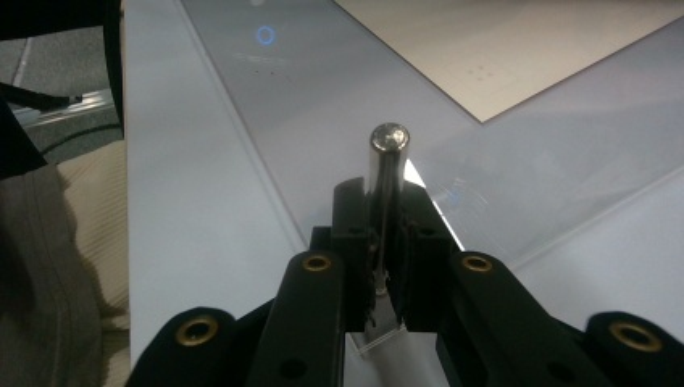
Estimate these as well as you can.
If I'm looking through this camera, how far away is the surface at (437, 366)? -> ~3.9 in.
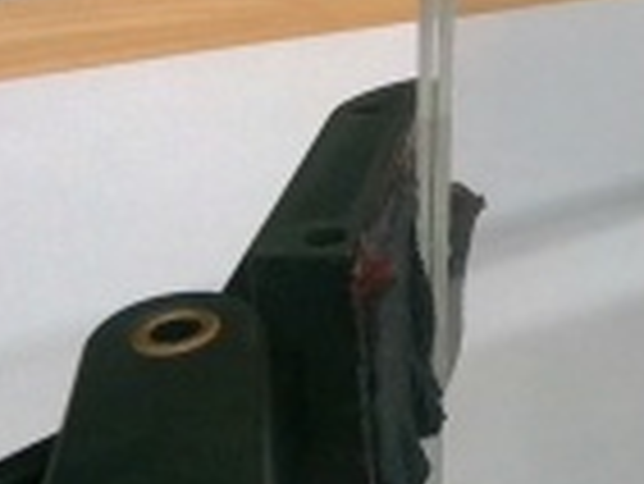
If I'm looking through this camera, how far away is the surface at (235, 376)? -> ~2.8 in.
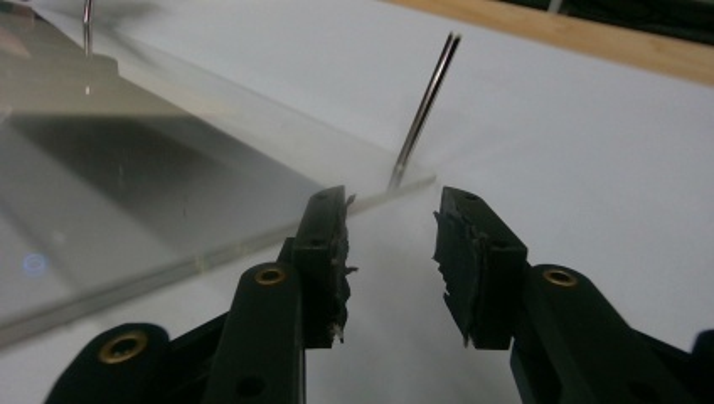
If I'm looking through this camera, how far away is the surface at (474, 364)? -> ~5.4 in.
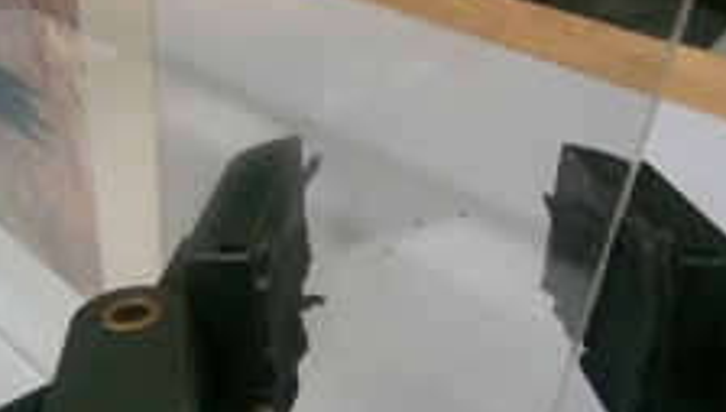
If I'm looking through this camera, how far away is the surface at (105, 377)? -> ~2.5 in.
